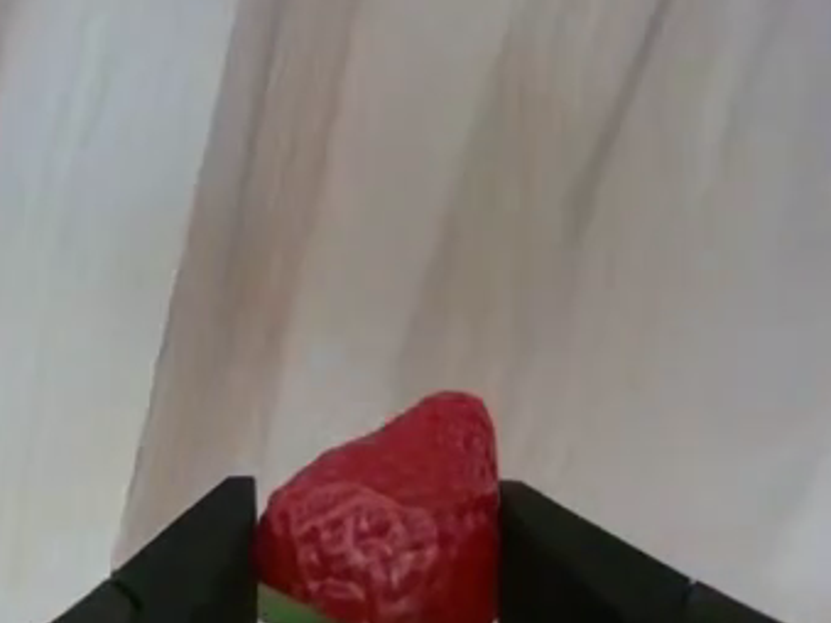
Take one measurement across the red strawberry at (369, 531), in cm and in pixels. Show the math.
Actual size: about 2.8 cm
Edge pixels: (258, 531), (496, 531)
Apparent size = 496 - 258 = 238 px
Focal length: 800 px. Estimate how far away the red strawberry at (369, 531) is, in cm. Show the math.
Distance = focal length * actual size / apparent size = 800 * 2.8 / 238 = 9.4 cm
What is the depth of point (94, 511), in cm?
17.3
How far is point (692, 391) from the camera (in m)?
0.16
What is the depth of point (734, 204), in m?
0.15
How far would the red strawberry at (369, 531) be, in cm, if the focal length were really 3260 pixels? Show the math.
Distance = focal length * actual size / apparent size = 3260 * 2.8 / 238 = 38.4 cm
